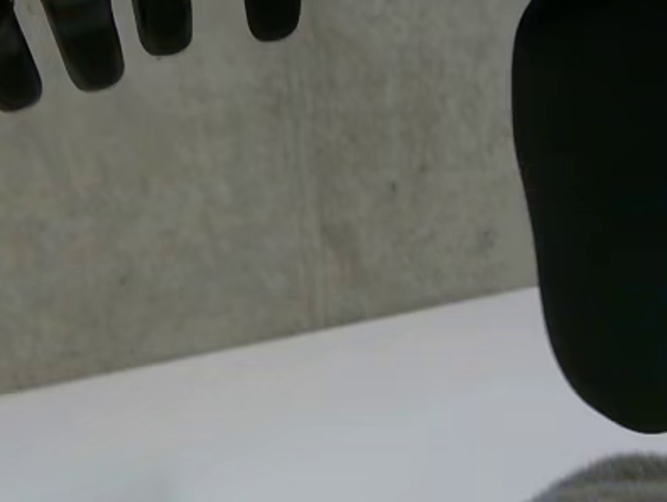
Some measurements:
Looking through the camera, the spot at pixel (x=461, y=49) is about 0.732 metres away.
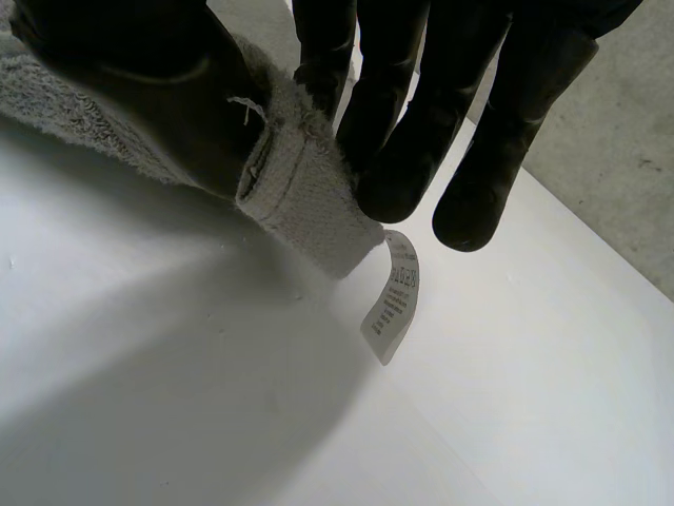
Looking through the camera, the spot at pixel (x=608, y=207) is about 0.585 metres away.
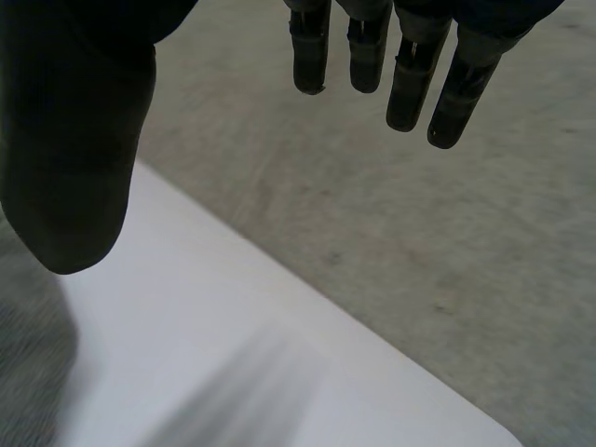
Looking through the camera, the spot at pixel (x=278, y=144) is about 0.692 metres away.
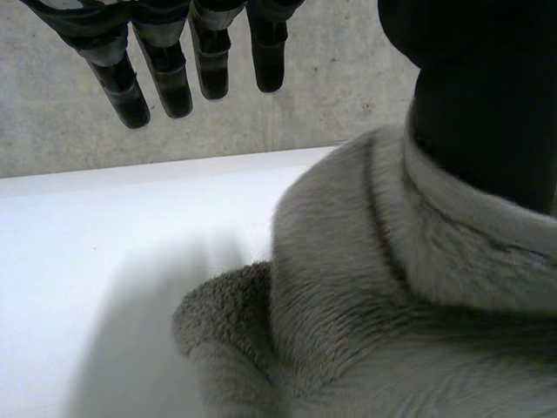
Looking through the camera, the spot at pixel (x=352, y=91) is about 0.689 metres away.
